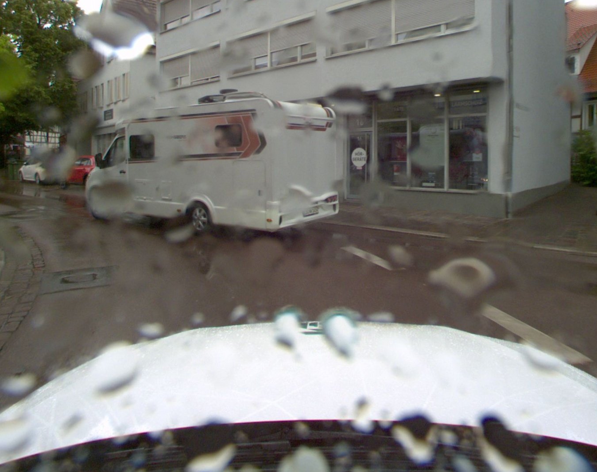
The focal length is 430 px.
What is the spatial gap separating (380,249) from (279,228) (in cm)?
177

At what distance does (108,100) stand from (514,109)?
2325 cm

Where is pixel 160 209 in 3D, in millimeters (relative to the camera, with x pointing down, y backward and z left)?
(-598, -9479, 2987)

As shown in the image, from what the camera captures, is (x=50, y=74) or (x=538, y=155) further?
(x=50, y=74)

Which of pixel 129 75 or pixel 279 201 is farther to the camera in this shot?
pixel 129 75

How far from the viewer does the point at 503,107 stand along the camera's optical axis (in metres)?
10.3

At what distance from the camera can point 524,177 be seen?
38.9 feet

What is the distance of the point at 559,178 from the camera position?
15093 millimetres

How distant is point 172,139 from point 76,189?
42.8 ft

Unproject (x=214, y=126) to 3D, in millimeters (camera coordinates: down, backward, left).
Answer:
(-2083, -8159, 1633)

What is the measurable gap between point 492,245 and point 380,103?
761 centimetres

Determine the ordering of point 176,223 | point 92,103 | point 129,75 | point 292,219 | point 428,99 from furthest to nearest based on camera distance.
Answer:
point 92,103 → point 129,75 → point 428,99 → point 176,223 → point 292,219

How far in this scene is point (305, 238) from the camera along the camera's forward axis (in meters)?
8.17

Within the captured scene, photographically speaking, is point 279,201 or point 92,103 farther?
point 92,103

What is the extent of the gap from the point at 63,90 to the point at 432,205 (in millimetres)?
23395

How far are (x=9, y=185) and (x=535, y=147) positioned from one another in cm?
2382

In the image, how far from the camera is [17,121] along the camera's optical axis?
26.5 m

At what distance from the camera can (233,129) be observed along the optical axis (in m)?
7.97

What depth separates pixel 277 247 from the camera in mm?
7648

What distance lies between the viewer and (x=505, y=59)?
1004cm

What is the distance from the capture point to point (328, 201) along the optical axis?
8441mm

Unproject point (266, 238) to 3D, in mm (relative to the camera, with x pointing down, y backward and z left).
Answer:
(11, -7983, 584)

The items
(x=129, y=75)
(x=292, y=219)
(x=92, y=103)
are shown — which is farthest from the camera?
(x=92, y=103)
